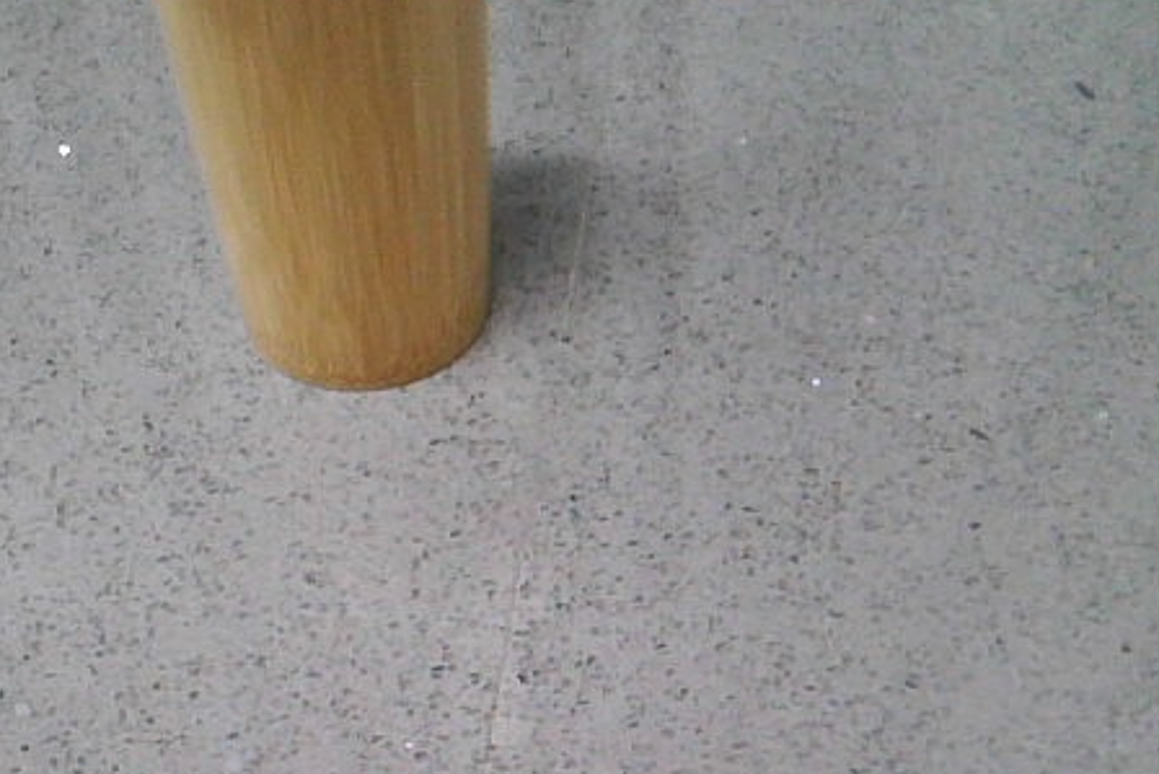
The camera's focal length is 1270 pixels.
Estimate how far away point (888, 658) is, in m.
0.323
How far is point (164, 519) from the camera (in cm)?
36.2
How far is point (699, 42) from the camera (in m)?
0.488
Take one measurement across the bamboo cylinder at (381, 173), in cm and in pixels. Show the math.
True size ≈ 7.6 cm
Edges: (206, 177), (488, 172)
Size in the image = √((488 - 206)² + (177 - 172)²) = 282 px
